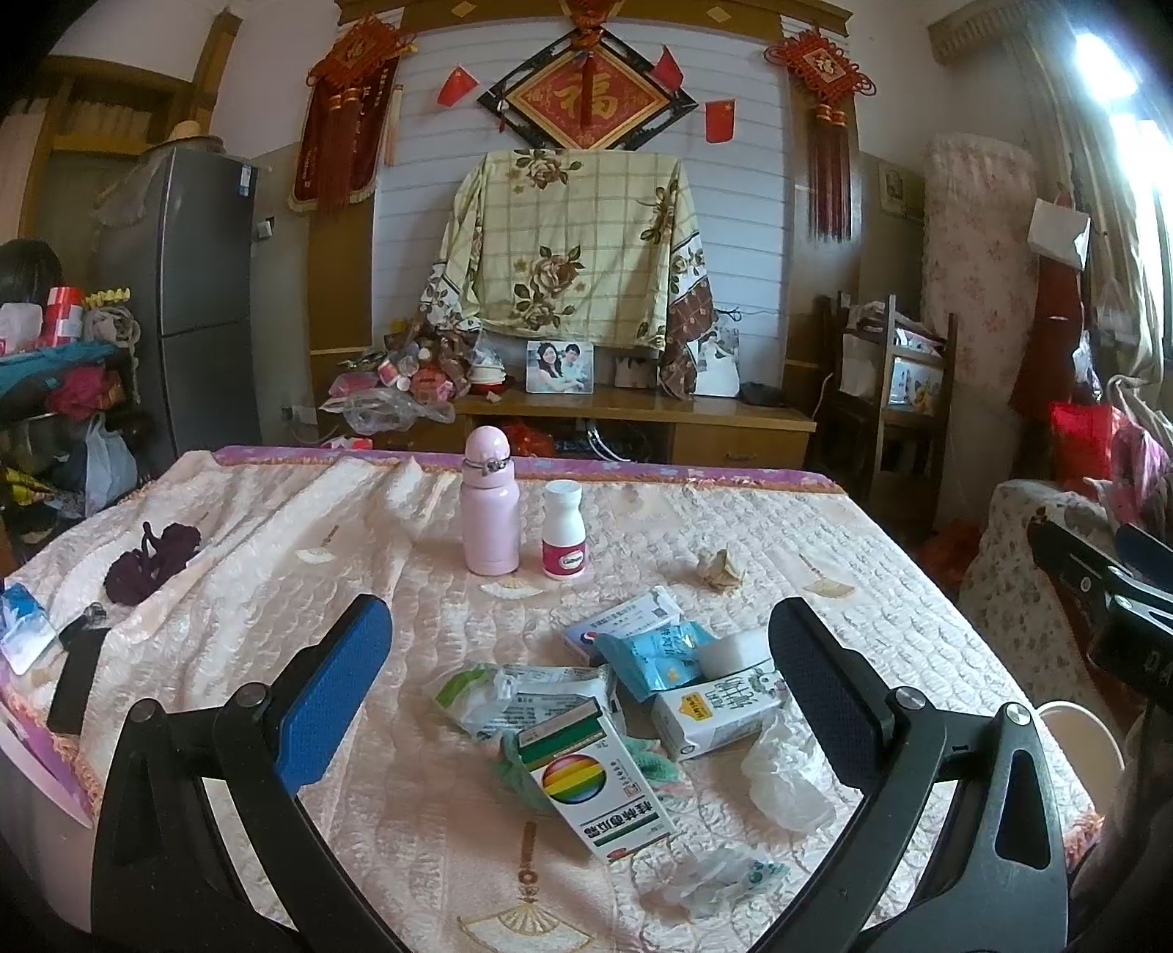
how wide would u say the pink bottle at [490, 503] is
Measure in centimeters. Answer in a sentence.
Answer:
The pink bottle at [490, 503] is roughly 7 centimeters across.
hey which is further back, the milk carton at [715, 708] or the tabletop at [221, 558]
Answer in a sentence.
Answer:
For the milk carton at [715, 708] versus the tabletop at [221, 558], the deeper object is the tabletop.
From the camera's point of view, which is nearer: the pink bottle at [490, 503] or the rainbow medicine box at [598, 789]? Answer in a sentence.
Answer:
Between the pink bottle at [490, 503] and the rainbow medicine box at [598, 789], the one that comes first in depth is the rainbow medicine box.
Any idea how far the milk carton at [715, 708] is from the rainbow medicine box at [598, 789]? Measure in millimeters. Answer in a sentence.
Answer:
The distance separating the milk carton at [715, 708] and the rainbow medicine box at [598, 789] is roughly 126 millimeters.
